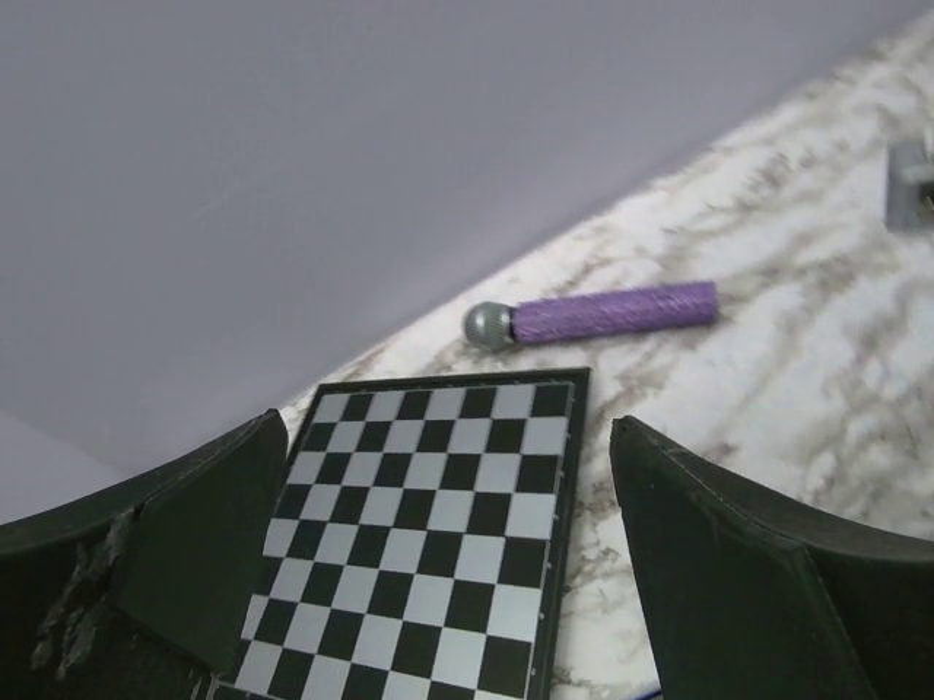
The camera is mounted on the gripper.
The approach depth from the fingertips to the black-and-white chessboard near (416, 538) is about 10.8 centimetres.
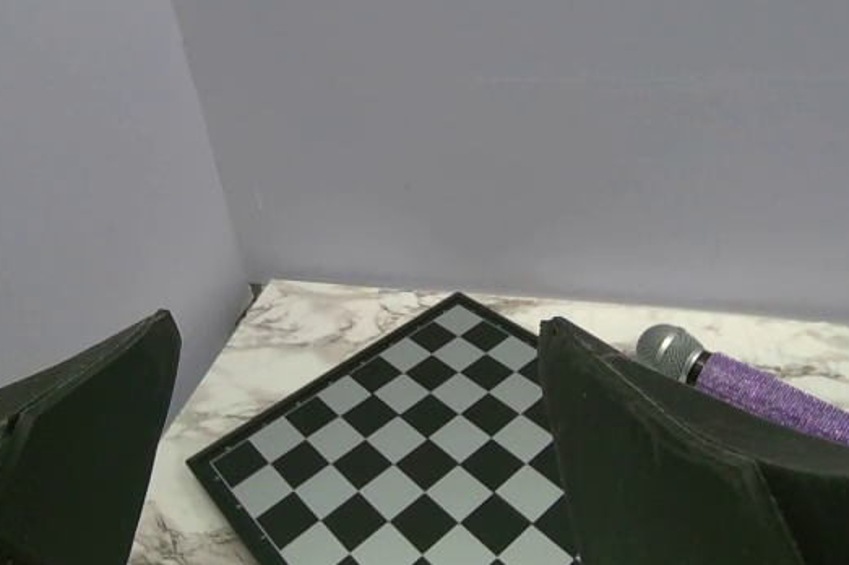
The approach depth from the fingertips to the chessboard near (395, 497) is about 8.2 centimetres.
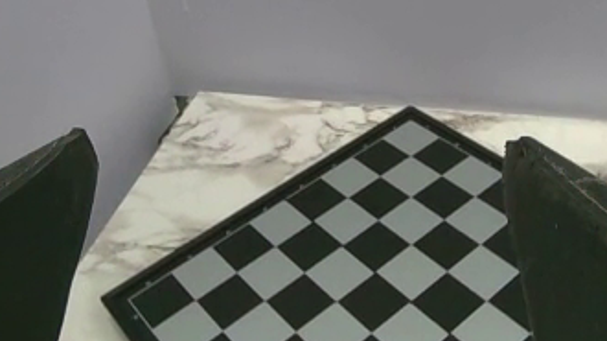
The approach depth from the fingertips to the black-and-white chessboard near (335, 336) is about 8.5 centimetres.
